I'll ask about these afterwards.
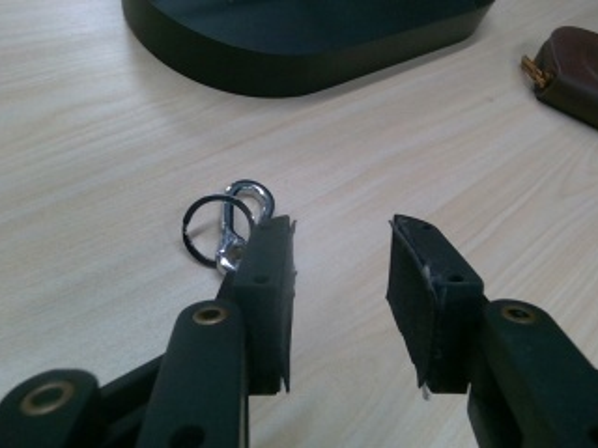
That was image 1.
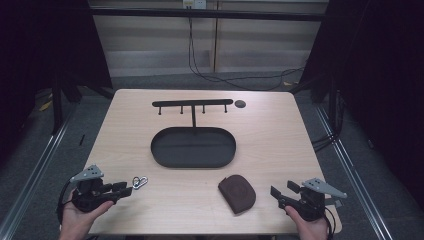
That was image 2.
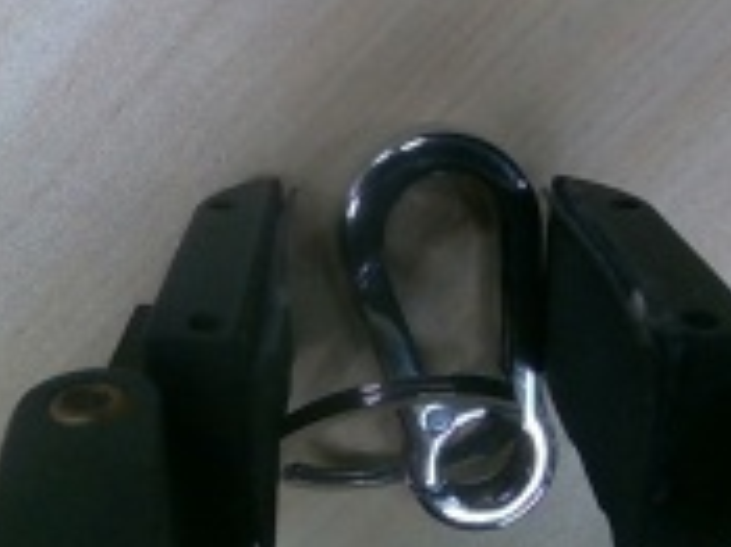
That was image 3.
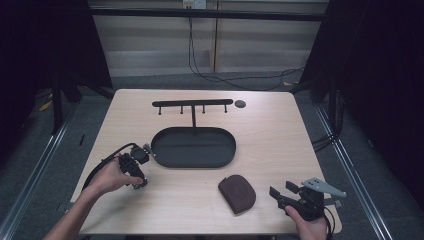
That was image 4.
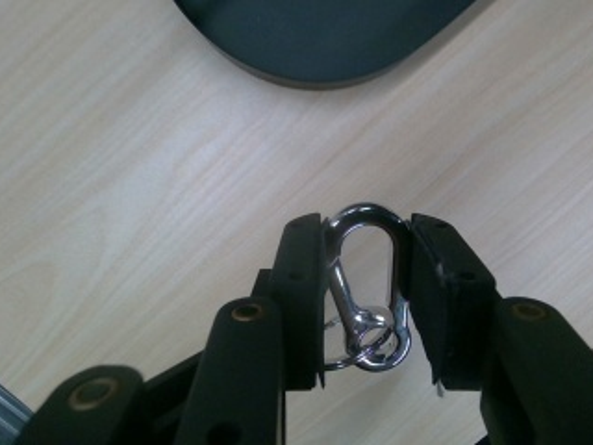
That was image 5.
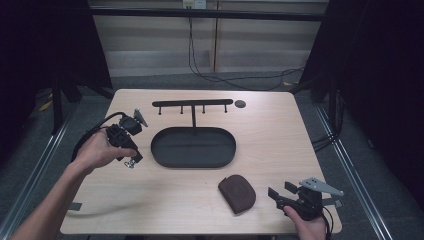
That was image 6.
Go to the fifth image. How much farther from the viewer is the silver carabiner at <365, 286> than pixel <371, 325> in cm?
Measured from the camera, the silver carabiner at <365, 286> sits behind pixel <371, 325> by 10.8 cm.
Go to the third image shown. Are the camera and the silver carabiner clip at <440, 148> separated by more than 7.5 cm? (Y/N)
Y.
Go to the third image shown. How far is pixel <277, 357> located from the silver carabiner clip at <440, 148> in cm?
The distance of pixel <277, 357> from the silver carabiner clip at <440, 148> is about 3.3 cm.
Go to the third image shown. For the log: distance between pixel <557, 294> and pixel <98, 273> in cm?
Taking depth into account, pixel <557, 294> and pixel <98, 273> are 5.3 cm apart.
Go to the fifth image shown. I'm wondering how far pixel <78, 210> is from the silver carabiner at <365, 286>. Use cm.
The Euclidean distance from the silver carabiner at <365, 286> to pixel <78, 210> measures 16.0 cm.
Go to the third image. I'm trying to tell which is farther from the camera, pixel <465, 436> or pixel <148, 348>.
Between pixel <465, 436> and pixel <148, 348>, the object deeper in the scene is pixel <465, 436>.
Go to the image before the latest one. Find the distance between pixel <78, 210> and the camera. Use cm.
In camera coordinates, pixel <78, 210> has a depth of 22.0 cm.
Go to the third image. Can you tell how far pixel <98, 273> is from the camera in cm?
The distance from the camera to pixel <98, 273> is 10.7 cm.
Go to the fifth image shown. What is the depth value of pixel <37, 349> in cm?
The photo places pixel <37, 349> at a depth of 23.4 cm.
